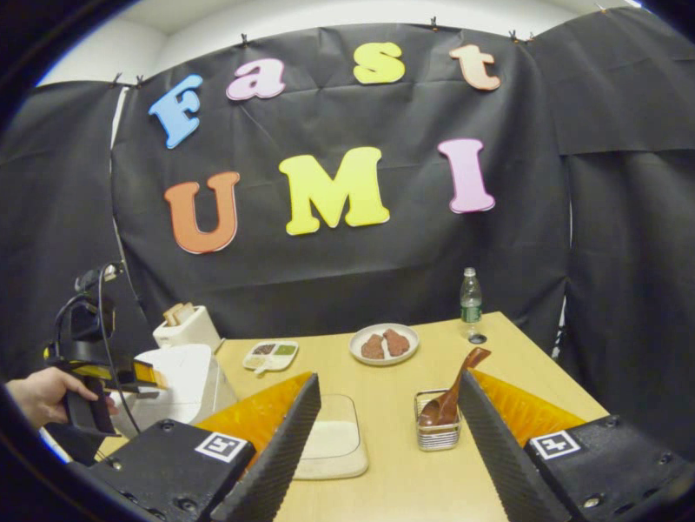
Q: depth of the spot at pixel (290, 122)
[inches]
A: Approximately 35.8 inches
Q: Which has the larger distance to the camera, the spot at pixel (221, 422) or the spot at pixel (311, 182)?
A: The spot at pixel (311, 182)
Q: Give the depth of the spot at pixel (440, 111) relative to the camera. [inches]
A: Approximately 34.7 inches
Q: Distance of the spot at pixel (424, 141) from the lens in inches?
A: Approximately 35.9 inches
Q: Straight-line distance, the spot at pixel (311, 182) to the spot at pixel (440, 111) in inches?
A: Approximately 22.6 inches
Q: At what distance from the camera does the spot at pixel (588, 306) appear in inches?
A: Approximately 30.7 inches
Q: depth of the spot at pixel (324, 189)
[inches]
A: Approximately 37.7 inches
